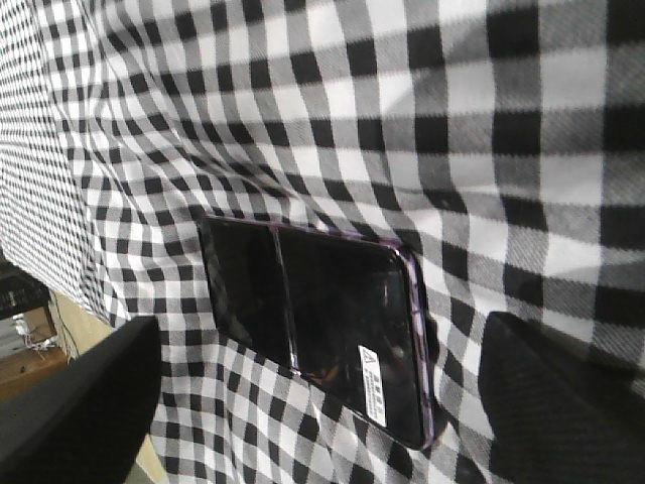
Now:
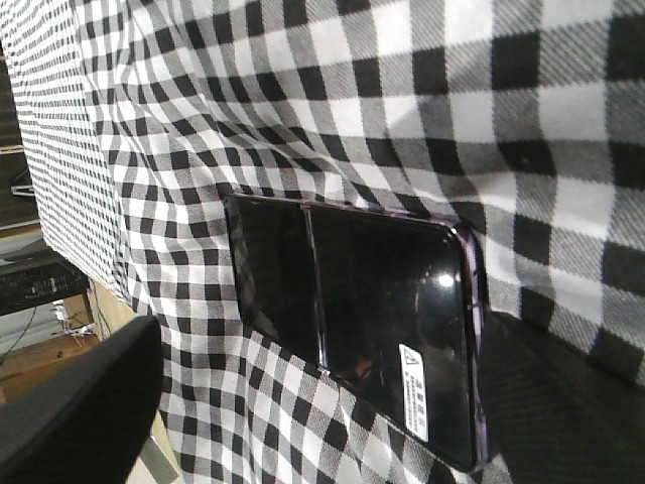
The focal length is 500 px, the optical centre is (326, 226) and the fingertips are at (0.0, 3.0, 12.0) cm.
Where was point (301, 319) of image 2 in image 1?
[272, 326]
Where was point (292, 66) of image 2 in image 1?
[259, 119]
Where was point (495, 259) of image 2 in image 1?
[430, 274]
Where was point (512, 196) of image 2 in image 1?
[438, 227]
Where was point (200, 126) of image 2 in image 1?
[172, 155]
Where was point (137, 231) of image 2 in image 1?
[113, 251]
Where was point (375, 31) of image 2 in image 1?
[327, 100]
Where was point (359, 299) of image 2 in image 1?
[323, 308]
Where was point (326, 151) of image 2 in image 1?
[290, 185]
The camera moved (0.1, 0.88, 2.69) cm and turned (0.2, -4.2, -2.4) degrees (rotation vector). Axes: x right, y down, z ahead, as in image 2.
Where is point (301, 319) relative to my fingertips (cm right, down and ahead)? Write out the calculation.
In image 1: (272, 326)
Lens distortion: small
Without the rotation = (272, 326) rotated by (-0.2, 4.2, 2.4) degrees = (305, 326)
Disparity in y = 326 - 319 = 7 px, too small to triangulate
Depth by eye ≈ 21.2 cm
Right of the camera = (x - centre x) * depth / focal length = (301 - 326) * 21.2 / 500 = -1.1 cm
Down from the camera = (y - centre y) * depth / focal length = (319 - 226) * 21.2 / 500 = 3.9 cm
From the fingertips = (right, down, depth) - fingertips = (-1.1, 3.9, 21.2) - (0.0, 3.0, 12.0) = (-1.1, 0.9, 9.2) cm
Between the fingers? no
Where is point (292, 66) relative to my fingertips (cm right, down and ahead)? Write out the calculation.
In image 1: (259, 119)
Lens distortion: small
Without the rotation = (259, 119) rotated by (-0.2, 4.2, 2.4) degrees = (300, 120)
Disparity in y = 120 - 66 = 54 px
Pixels from centre = 120 - 226 = -106 px
Depth = (focal length * move down - pixels from centre * move ahead) / disparity = (500 * 0.88 - (-106) * 2.69) / 54 = (440 - (-285.14)) / 54 = 725.14 / 54 = 13.4 cm
Right of the camera = (x - centre x) * depth / focal length = (292 - 326) * 13.4 / 500 = -0.9 cm
Down from the camera = (y - centre y) * depth / focal length = (66 - 226) * 13.4 / 500 = -4.3 cm
From the fingertips = (right, down, depth) - fingertips = (-0.9, -4.3, 13.4) - (0.0, 3.0, 12.0) = (-0.9, -7.3, 1.4) cm
Between the fingers? no
